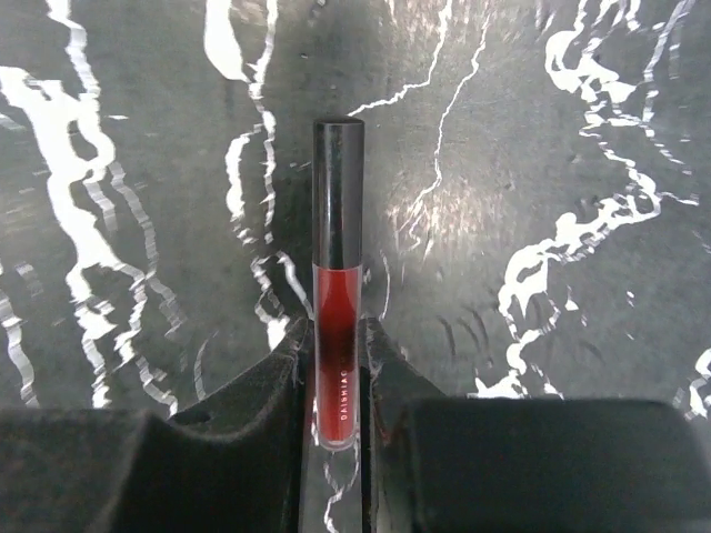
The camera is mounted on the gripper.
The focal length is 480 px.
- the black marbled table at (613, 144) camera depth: 15 cm
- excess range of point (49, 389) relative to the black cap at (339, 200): 6 cm
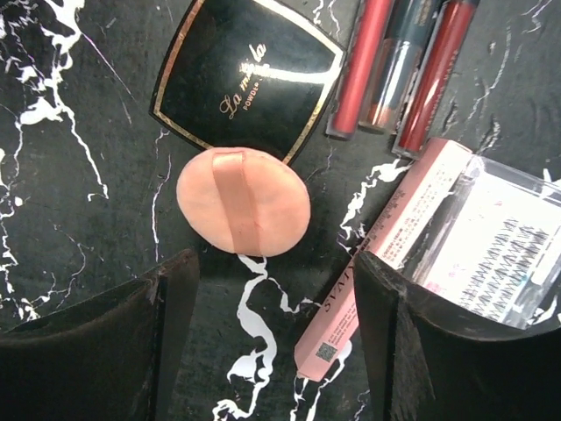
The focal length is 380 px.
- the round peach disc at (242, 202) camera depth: 16 cm
